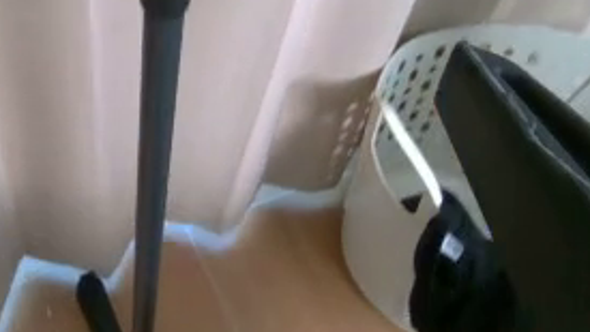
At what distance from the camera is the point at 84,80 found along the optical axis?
669 millimetres

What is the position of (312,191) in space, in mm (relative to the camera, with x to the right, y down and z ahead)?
(22, 41, 1237)

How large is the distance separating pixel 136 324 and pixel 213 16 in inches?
13.26

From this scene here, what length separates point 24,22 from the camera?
2.023 feet

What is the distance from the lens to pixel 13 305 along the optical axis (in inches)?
40.23

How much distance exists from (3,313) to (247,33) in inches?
22.83

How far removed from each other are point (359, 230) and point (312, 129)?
0.523ft

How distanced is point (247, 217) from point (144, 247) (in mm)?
630

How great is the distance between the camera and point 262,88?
85.5cm

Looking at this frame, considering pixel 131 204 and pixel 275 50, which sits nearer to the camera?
pixel 275 50

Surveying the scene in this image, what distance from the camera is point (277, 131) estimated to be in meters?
1.078

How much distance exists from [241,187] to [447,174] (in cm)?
41.8

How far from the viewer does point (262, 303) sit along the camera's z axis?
112.0 centimetres

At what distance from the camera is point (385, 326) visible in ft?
3.742

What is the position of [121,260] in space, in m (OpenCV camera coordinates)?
(-0.271, 0.148, 1.088)

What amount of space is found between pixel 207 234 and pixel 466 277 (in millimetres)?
465

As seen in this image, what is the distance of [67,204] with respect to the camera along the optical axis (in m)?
0.878

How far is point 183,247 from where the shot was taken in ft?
3.763

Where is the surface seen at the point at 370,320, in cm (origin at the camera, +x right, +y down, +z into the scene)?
(10.4, 23.0, 114.3)
